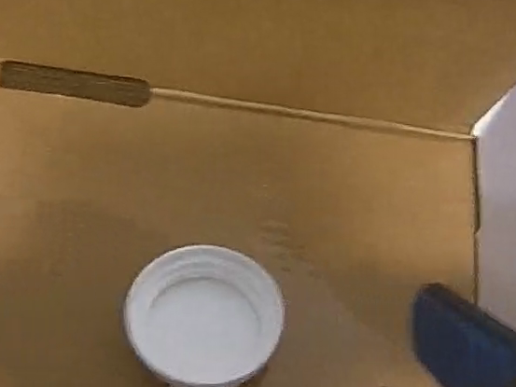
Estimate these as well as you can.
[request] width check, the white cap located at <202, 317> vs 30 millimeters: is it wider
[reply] yes
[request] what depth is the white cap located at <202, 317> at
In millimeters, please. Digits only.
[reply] 183
